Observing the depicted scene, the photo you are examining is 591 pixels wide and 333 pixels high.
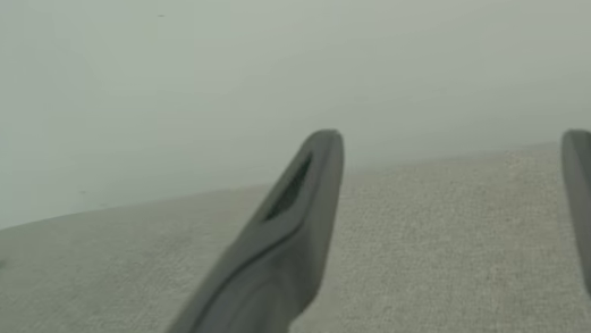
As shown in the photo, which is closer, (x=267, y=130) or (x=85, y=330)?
(x=85, y=330)

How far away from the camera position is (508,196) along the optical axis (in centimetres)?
39.1

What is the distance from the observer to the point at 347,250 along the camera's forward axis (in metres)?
0.404

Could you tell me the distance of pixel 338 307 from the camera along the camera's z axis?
35.3cm

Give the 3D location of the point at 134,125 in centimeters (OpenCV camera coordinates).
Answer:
(-22.4, -6.2, 87.9)

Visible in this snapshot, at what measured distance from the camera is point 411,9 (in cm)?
62.2

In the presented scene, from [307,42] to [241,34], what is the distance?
8.9cm

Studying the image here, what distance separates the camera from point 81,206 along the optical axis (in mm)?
1013

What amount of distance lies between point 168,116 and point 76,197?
0.259 meters

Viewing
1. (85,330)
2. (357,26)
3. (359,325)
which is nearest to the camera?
(359,325)

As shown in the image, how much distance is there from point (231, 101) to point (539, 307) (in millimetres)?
572

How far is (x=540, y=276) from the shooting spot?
30.3cm

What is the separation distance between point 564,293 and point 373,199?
0.653 feet

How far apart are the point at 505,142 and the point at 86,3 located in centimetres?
57.5

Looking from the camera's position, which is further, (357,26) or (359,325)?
(357,26)

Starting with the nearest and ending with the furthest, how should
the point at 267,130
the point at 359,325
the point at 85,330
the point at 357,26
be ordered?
the point at 359,325, the point at 85,330, the point at 357,26, the point at 267,130

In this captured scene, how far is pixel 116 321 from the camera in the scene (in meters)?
0.439

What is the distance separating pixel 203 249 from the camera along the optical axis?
1.610 feet

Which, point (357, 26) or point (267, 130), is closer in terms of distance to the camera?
point (357, 26)

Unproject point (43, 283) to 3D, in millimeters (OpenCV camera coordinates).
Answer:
(-207, 97, 545)

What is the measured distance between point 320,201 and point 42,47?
86.5 centimetres

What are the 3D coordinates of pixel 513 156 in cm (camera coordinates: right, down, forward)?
(18.5, -0.7, 45.3)

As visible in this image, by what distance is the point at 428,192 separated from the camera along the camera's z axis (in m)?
0.440
